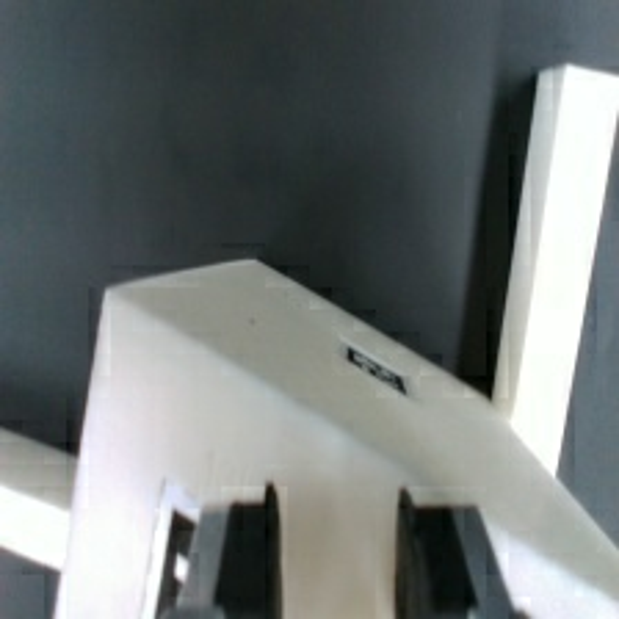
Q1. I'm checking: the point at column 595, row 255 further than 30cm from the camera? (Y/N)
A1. N

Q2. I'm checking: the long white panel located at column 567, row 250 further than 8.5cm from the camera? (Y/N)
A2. Y

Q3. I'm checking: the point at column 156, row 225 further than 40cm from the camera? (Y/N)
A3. N

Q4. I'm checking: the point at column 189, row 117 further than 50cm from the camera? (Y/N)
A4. N

